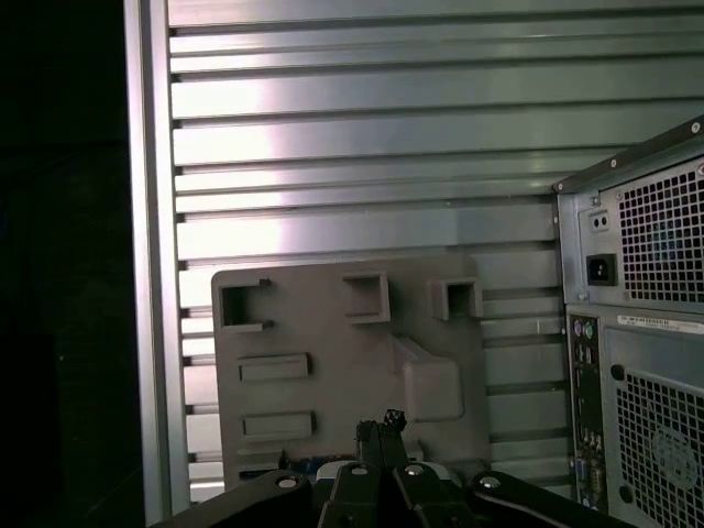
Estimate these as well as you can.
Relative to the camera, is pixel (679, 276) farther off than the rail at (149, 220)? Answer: no
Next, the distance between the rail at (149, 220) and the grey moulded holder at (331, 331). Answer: Roughly 0.178 metres.
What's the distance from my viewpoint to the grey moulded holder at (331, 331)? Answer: Estimated at 0.355 metres.
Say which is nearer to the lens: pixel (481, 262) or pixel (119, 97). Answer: Pixel (481, 262) is in front.
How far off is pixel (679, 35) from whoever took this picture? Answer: Roughly 0.377 metres from the viewpoint.
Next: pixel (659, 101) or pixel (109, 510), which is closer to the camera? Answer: Should be pixel (659, 101).
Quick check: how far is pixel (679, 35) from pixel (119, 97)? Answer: Estimated: 1.244 metres.
